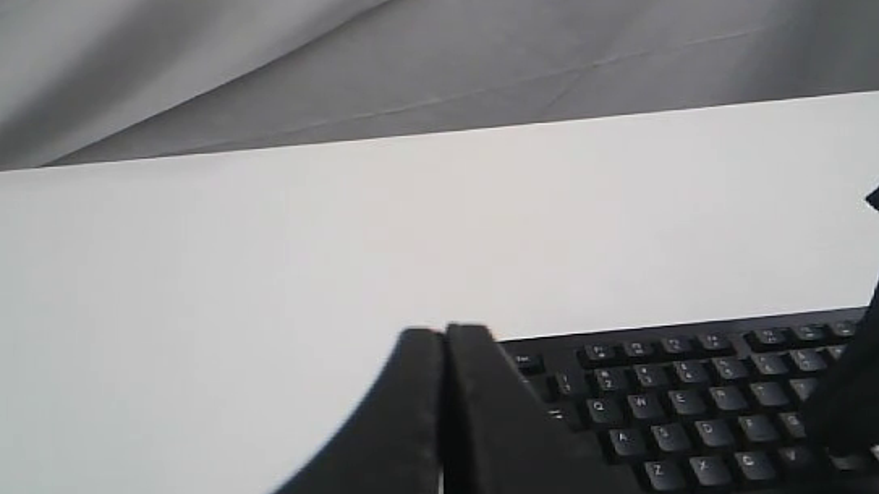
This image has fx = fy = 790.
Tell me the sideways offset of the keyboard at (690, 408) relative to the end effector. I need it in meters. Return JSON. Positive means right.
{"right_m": 0.109}

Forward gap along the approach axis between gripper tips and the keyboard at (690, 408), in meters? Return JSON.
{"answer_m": 0.196}

